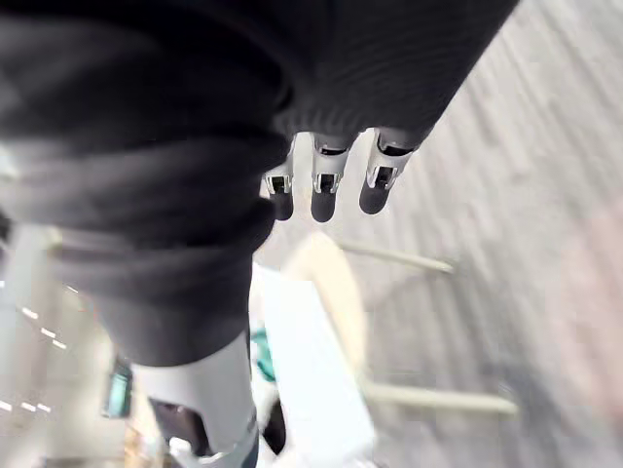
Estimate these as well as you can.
Ranking point column 188, row 453 and point column 272, row 163 by depth, the farther comes out as point column 188, row 453.
Along the camera's viewing axis, point column 382, row 81 is 2.4 inches out.
In camera coordinates, point column 376, row 97 has a depth of 2.6 inches.
The camera is separated from point column 174, row 109 by 1.7 inches.
Measured in 3D, the distance from point column 376, row 97 to point column 188, row 453 is 5.2 inches.
In this image, the depth of point column 18, row 143 is roughly 1.6 inches.
As far as I can tell, point column 408, row 136 is 3.8 inches from the camera.
